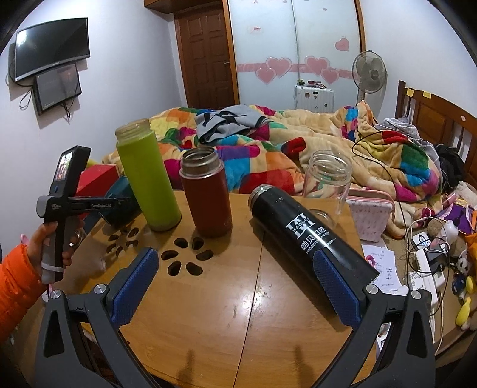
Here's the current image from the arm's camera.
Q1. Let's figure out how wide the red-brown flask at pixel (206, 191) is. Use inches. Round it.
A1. Roughly 2 in.

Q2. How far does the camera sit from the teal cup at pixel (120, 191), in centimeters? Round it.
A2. Approximately 31 cm.

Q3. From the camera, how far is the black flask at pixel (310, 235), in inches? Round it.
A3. I'd estimate 8 in.

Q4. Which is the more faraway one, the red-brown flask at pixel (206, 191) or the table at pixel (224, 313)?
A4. It's the red-brown flask.

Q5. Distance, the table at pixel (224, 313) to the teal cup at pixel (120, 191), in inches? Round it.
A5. Estimated: 11 in.

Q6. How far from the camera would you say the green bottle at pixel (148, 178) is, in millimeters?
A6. Somewhere near 243 mm.

